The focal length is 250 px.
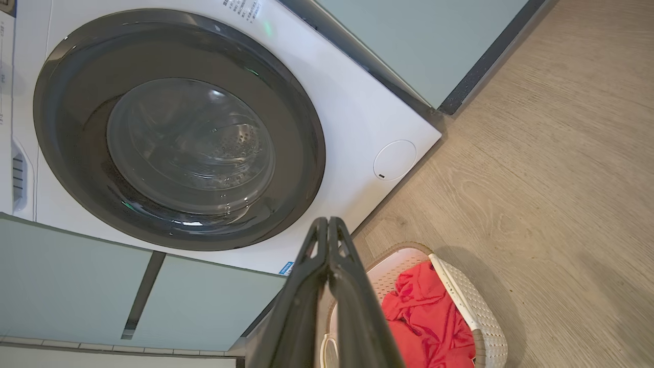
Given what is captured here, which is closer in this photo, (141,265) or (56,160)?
(56,160)

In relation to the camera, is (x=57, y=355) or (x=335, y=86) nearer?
(x=335, y=86)

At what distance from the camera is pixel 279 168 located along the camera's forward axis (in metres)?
0.533

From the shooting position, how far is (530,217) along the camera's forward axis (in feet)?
1.395

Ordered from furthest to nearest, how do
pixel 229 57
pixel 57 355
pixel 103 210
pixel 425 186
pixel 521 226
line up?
pixel 57 355
pixel 425 186
pixel 103 210
pixel 521 226
pixel 229 57

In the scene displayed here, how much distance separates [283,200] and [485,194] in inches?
16.69

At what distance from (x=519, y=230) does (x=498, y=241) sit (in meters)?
0.039

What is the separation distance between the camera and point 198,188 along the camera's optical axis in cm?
55.7

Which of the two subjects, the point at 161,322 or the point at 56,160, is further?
the point at 161,322

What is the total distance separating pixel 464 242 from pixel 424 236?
0.302ft

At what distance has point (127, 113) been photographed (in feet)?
1.415

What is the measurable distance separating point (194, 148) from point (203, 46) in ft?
0.676

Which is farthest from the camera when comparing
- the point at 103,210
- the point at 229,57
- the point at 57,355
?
the point at 57,355

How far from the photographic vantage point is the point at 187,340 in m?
0.912

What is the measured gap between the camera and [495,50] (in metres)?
0.530

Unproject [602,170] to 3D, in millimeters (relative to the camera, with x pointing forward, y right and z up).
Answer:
(366, 425, 17)

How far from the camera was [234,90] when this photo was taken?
0.428 m

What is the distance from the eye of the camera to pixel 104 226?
535 mm

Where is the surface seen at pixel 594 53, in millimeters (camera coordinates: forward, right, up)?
(427, 489, 233)

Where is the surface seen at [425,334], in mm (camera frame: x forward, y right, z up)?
(422, 171, -259)

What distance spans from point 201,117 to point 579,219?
65.0cm

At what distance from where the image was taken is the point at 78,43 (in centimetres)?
34.0

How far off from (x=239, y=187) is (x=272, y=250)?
0.224 metres
